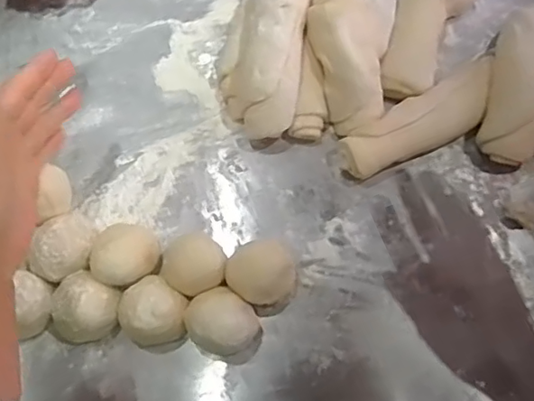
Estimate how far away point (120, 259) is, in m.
0.469
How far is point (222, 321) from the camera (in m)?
0.442
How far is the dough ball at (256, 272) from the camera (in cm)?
48.3
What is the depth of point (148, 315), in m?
0.448
